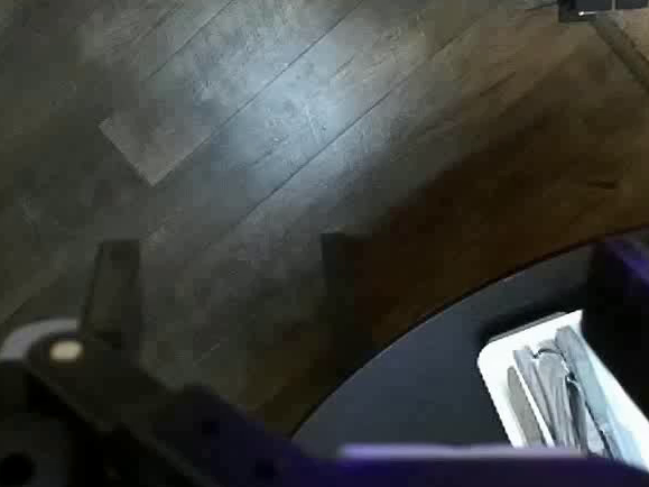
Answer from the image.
The photo places the spot at [391, 23] at a depth of 137 centimeters.
The distance between the camera and the spot at [154, 55] comes out to 137 centimeters.
As the crow flies, the spot at [391, 23] to the spot at [154, 107] is 43 centimeters.
The spot at [164, 343] appears at a camera distance of 154 centimeters.
The depth of the spot at [154, 107] is 140 centimeters.
From the lens, the spot at [65, 1] is about 134 centimeters away.
For the spot at [29, 451] versus the spot at [442, 106], closer to the camera is the spot at [29, 451].
Going straight from the spot at [29, 451] to the spot at [164, 343] covers 146 centimeters.
